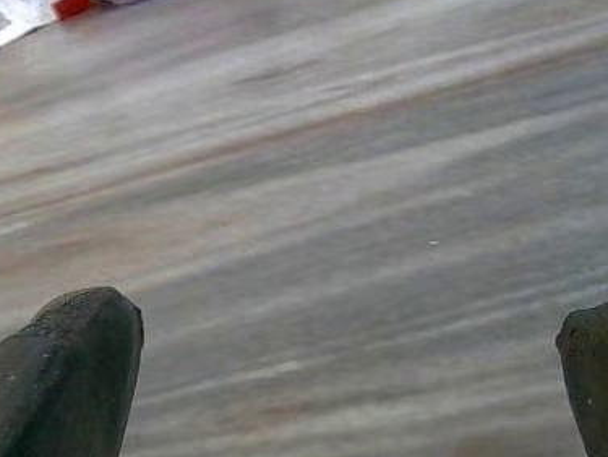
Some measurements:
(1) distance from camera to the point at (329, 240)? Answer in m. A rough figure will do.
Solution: 0.19 m.
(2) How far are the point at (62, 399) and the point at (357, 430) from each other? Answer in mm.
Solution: 74 mm.
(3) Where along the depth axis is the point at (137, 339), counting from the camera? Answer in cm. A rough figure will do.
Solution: 10 cm.
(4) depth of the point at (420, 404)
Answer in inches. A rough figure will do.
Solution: 5 in.
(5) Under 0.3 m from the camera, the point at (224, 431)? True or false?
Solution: True.
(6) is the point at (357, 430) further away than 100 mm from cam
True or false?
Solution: True.
